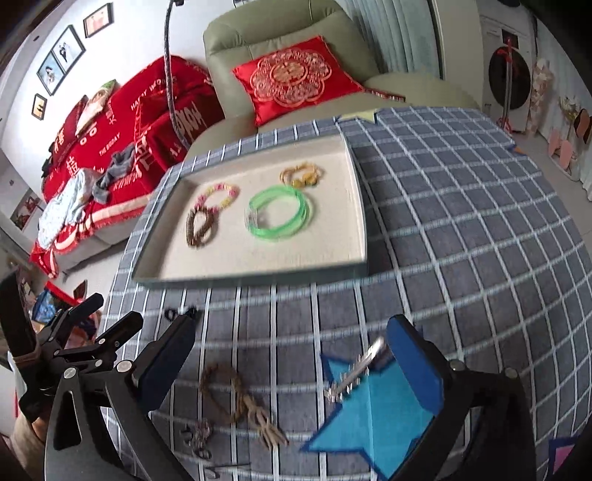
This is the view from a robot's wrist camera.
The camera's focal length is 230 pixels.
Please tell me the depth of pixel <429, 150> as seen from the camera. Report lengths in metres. 0.259 metres
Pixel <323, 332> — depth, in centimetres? 18.1 centimetres
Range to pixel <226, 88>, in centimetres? 82.2 centimetres
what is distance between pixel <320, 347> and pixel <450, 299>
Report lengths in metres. 0.120 metres
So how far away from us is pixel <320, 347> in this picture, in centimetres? 17.5 centimetres
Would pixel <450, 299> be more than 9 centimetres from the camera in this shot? yes
